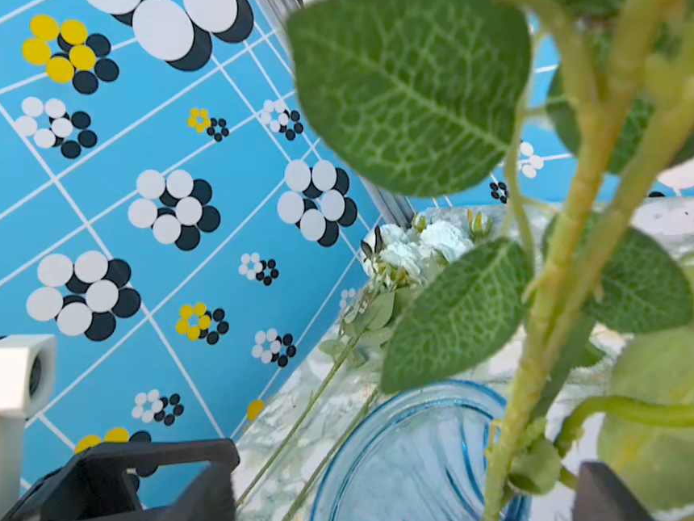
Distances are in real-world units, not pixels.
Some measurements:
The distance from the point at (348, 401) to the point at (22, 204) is 0.43 metres.
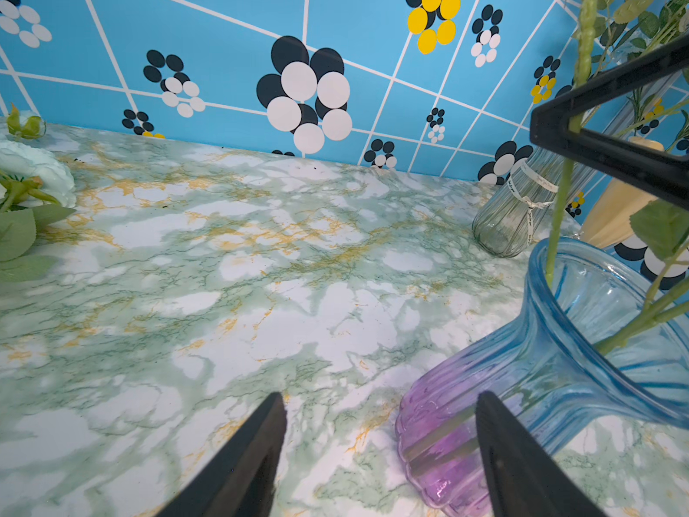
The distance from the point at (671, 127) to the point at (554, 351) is 0.82 metres.
